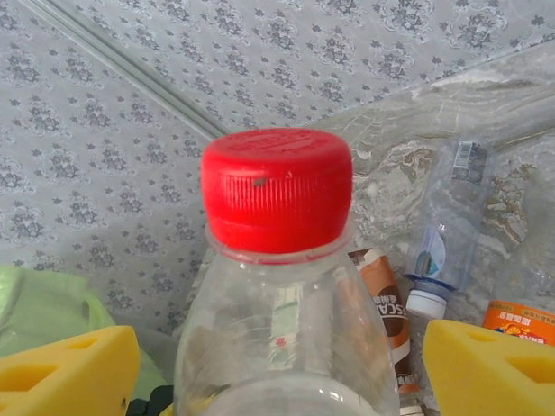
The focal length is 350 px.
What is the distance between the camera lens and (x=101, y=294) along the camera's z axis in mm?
640

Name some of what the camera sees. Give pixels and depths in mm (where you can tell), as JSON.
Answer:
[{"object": "brown-labelled bottle", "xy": [384, 305]}, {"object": "clear white-capped bottle", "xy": [441, 250]}, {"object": "red-capped bottle", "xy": [279, 297]}, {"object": "orange-labelled bottle", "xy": [528, 325], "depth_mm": 223}]

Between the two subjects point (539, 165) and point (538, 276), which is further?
point (539, 165)

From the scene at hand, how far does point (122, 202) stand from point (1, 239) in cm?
19.7

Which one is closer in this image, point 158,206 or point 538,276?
point 538,276

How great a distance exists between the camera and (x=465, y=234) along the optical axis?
319 millimetres

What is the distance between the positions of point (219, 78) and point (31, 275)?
451 mm

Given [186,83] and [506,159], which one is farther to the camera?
[186,83]

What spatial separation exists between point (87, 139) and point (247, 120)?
1.033 ft

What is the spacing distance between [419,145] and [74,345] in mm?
453

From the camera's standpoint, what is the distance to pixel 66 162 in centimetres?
62.0

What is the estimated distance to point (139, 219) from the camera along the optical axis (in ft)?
2.286

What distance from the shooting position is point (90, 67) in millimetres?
657

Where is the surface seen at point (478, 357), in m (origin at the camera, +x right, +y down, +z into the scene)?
(0.040, 0.030, 0.069)

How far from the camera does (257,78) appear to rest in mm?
634

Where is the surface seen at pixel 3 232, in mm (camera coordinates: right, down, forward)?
(-437, 39, 554)

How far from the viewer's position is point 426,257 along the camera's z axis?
316 mm

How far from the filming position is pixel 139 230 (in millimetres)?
695
